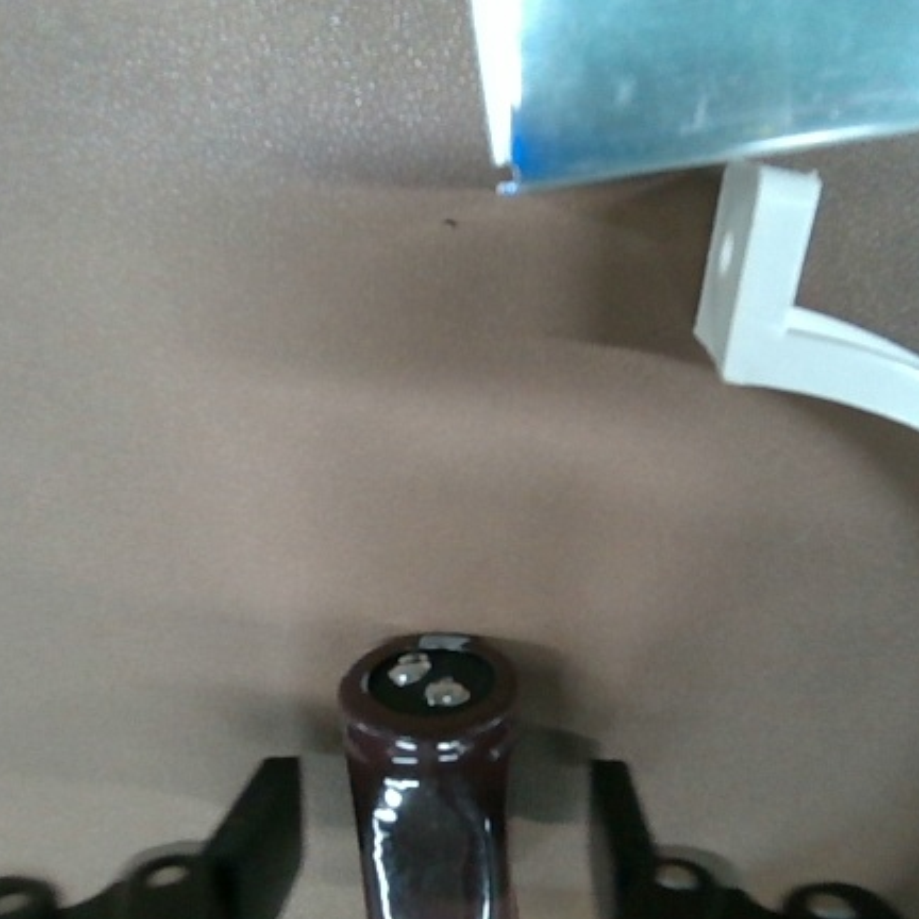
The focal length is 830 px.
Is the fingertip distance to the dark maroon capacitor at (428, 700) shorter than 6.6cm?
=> Yes.
